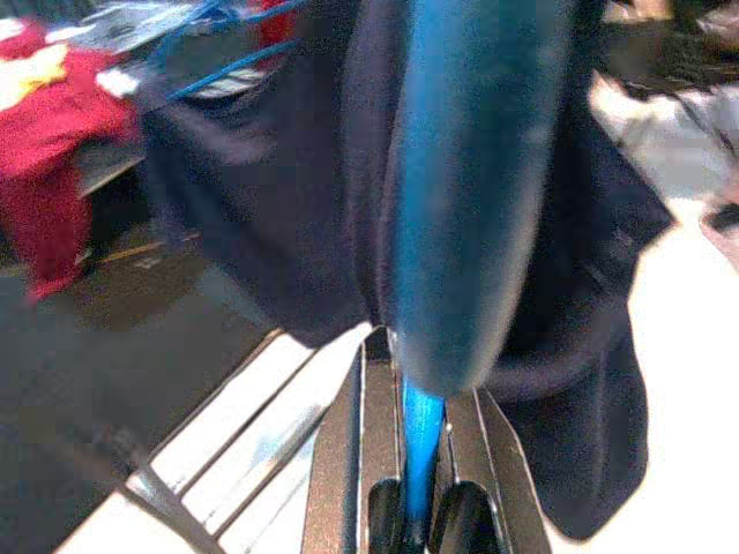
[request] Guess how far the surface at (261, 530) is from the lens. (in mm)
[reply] 858 mm
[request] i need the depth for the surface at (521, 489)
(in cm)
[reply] 6.9 cm
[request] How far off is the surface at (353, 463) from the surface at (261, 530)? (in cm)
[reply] 92.2 cm
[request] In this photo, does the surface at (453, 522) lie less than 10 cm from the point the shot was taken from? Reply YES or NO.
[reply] YES
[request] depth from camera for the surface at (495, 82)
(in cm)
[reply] 7.0 cm
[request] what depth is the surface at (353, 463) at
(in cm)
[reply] 7.0 cm
